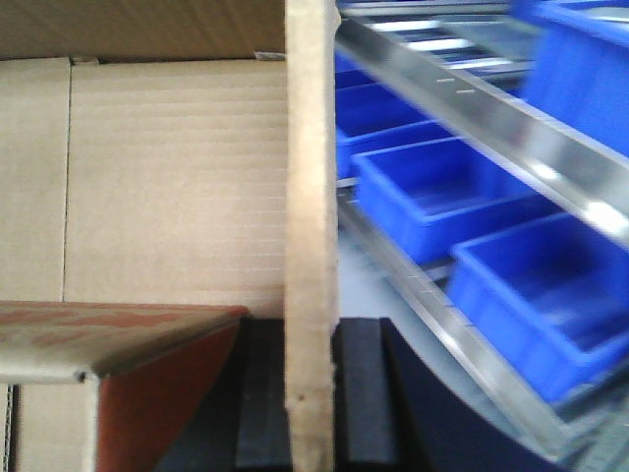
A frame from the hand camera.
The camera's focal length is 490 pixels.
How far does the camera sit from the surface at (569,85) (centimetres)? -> approximately 65.4 centimetres
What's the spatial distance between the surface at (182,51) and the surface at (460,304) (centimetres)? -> approximately 96.9 centimetres
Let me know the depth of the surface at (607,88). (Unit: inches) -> approximately 23.6 inches
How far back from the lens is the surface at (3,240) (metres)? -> approximately 0.237 metres
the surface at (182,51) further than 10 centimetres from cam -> yes
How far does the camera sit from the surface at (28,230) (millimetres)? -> approximately 297 millimetres
